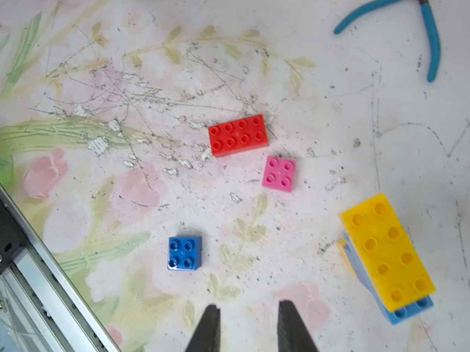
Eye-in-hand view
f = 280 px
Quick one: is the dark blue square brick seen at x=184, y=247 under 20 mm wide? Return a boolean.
false
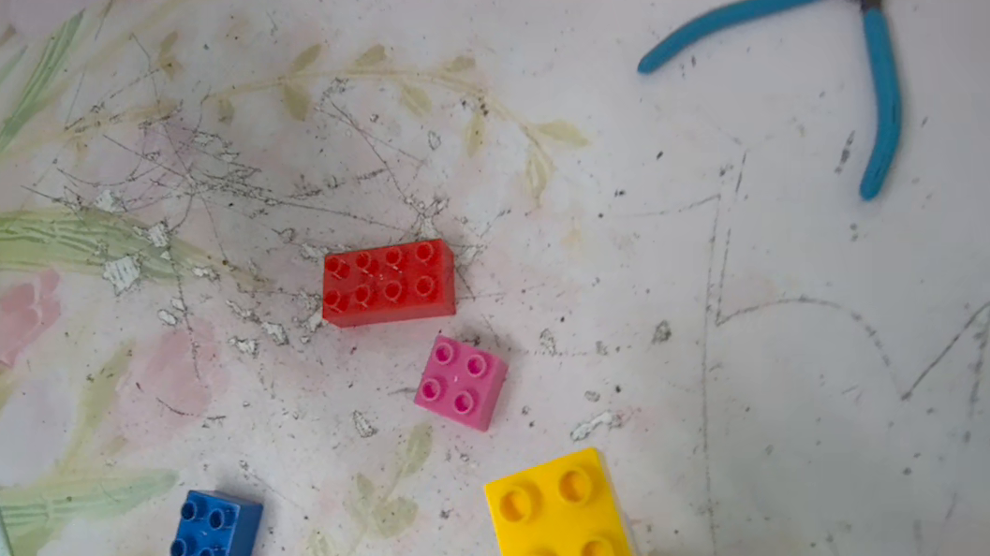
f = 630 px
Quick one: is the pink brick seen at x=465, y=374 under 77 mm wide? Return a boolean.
true
